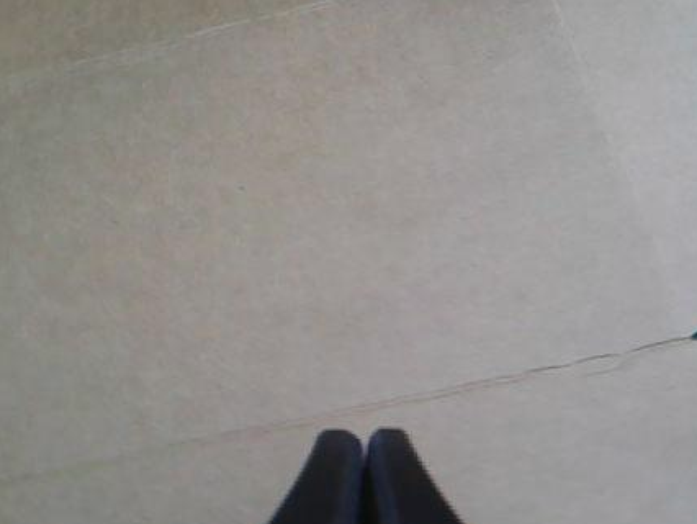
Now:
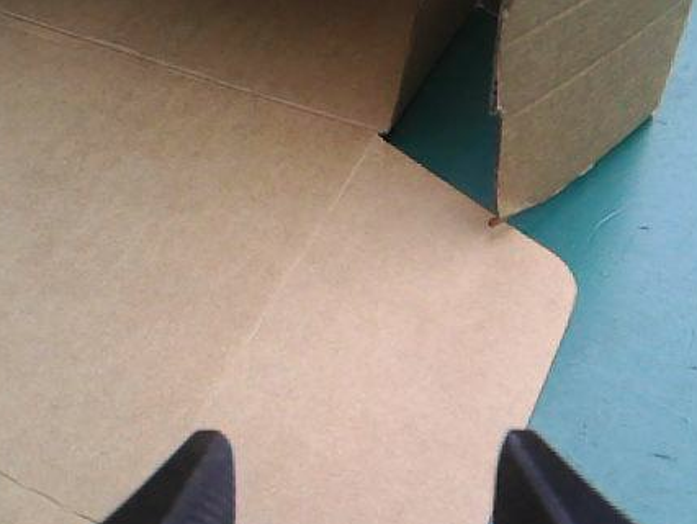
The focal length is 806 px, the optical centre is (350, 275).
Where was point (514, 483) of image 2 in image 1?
on the gripper
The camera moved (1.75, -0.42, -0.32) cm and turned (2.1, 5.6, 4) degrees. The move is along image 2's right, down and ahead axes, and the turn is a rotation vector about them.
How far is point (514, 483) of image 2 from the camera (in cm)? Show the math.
Match in image 1: it moves with the camera, so can't triangulate
Depth by eye ≈ 10.5 cm
